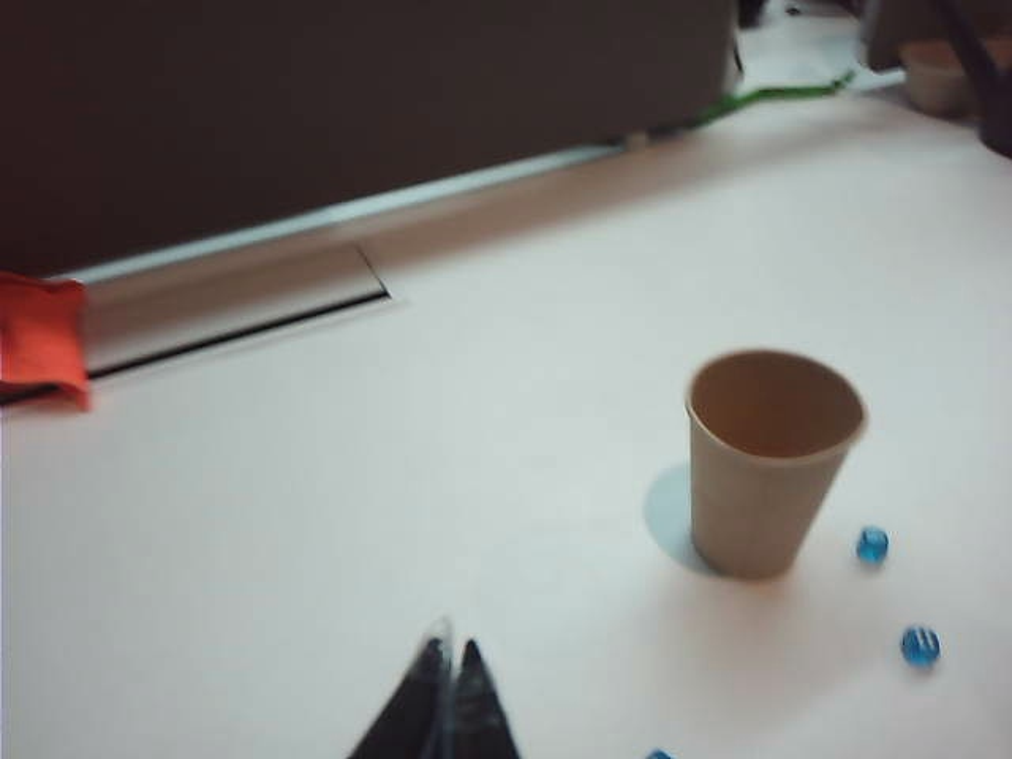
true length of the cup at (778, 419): 4.2 inches
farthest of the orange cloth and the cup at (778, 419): The orange cloth
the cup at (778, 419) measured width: 2.5 inches
